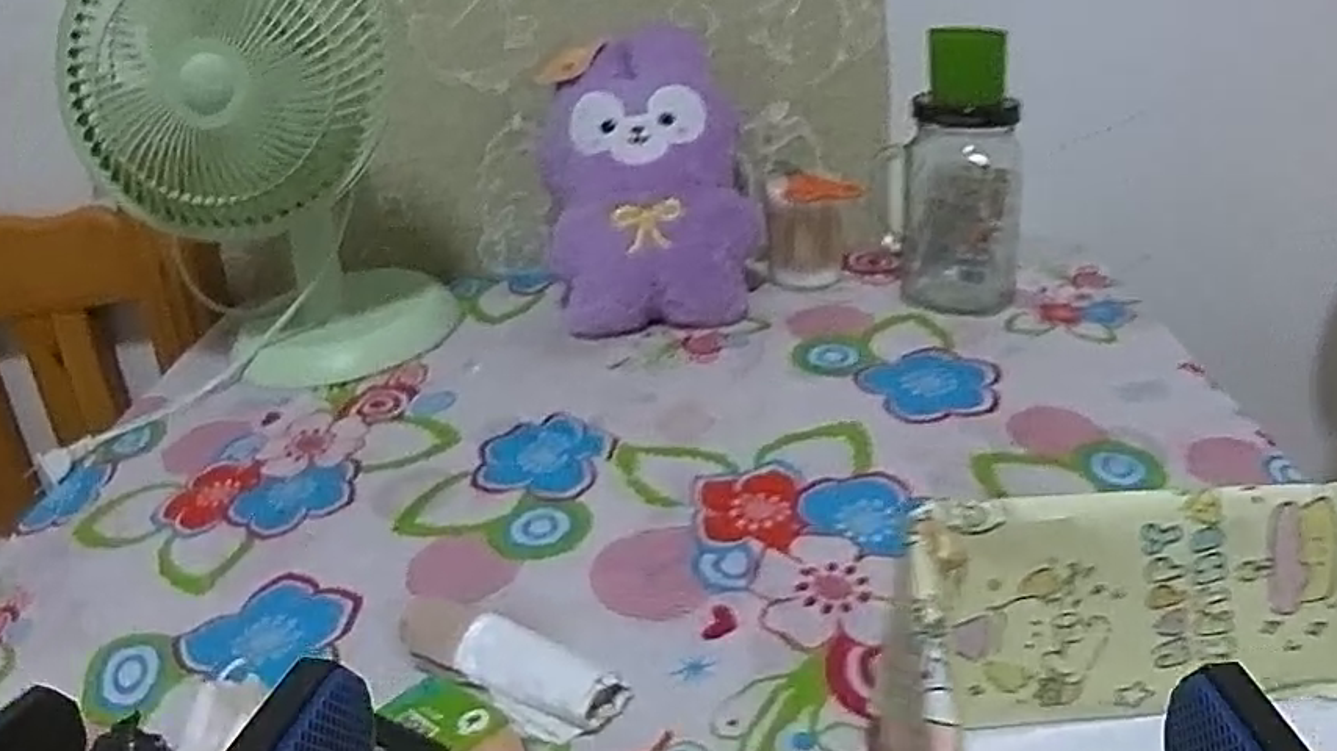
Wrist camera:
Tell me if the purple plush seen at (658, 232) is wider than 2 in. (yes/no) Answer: Yes
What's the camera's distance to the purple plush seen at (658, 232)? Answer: 60.8 cm
